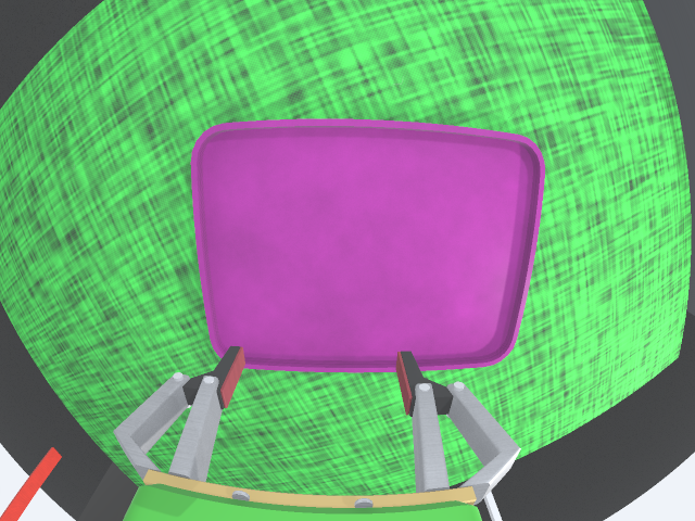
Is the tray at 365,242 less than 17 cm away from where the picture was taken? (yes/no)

no

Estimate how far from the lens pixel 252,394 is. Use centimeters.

30.0 cm

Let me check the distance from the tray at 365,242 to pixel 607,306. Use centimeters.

27.5 cm

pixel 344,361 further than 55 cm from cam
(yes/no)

no

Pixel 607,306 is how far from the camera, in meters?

0.279 m

